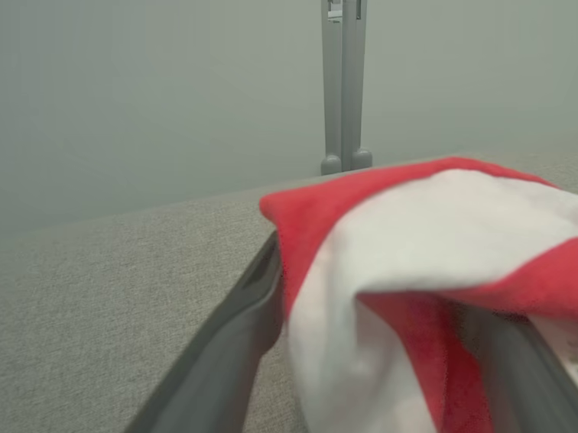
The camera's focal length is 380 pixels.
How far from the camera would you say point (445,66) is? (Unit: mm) ~667 millimetres
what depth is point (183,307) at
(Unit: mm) ~242 millimetres
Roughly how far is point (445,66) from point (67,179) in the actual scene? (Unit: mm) ~662 millimetres
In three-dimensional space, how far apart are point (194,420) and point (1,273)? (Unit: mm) ~294 millimetres
